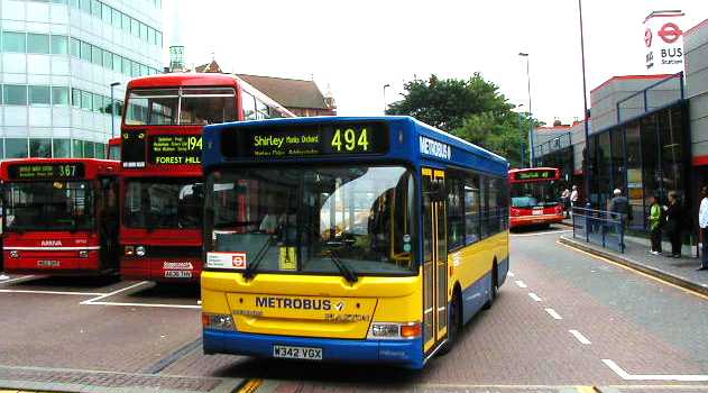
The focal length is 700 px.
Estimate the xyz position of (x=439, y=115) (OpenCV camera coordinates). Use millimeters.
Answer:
(8544, -8150, 70256)

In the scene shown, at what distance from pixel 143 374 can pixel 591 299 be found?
8351 millimetres

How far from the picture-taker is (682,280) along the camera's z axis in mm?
13913

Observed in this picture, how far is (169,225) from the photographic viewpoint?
1315cm

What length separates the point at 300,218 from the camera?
682 centimetres

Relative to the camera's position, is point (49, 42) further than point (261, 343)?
Yes

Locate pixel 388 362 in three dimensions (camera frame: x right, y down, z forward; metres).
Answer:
(0.32, 1.52, 6.44)

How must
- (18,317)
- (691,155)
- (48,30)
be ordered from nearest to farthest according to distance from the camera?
(18,317) < (691,155) < (48,30)

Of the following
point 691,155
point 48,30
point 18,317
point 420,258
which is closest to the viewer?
point 420,258

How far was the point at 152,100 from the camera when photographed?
13330mm

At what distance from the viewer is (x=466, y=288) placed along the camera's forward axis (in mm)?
9108

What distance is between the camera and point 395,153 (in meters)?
6.66

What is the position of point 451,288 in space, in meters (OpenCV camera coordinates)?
(1.12, 1.05, 8.07)

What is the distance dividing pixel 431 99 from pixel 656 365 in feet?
209

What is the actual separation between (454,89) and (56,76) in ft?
122

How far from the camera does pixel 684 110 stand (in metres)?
19.9

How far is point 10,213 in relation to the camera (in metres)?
14.9

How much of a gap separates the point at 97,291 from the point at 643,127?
58.8ft

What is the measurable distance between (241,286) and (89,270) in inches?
354

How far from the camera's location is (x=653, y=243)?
62.4ft

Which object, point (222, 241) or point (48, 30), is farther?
point (48, 30)

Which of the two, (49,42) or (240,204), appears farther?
(49,42)

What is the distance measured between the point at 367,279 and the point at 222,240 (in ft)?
5.26
